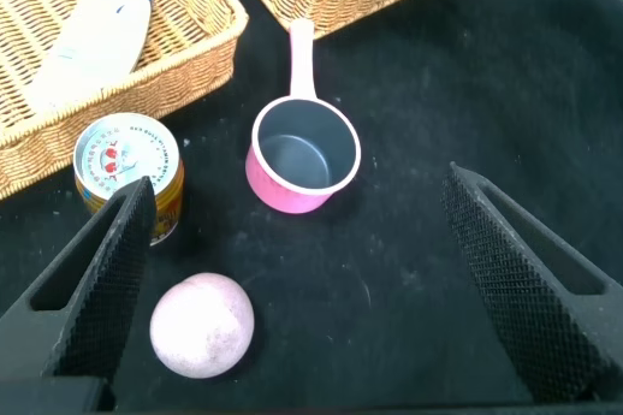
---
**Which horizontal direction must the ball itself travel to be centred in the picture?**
Right.

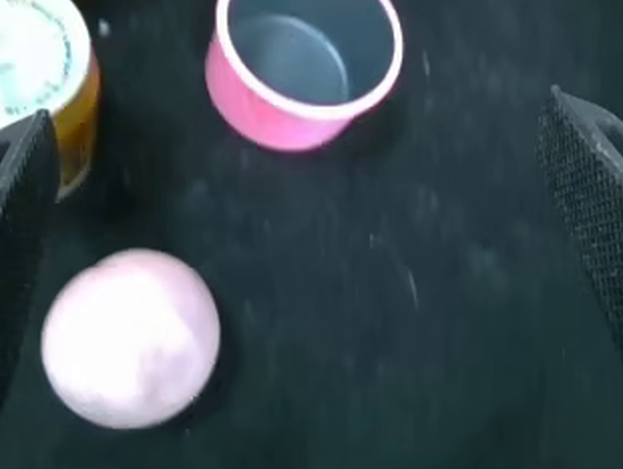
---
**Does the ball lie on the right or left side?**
Left.

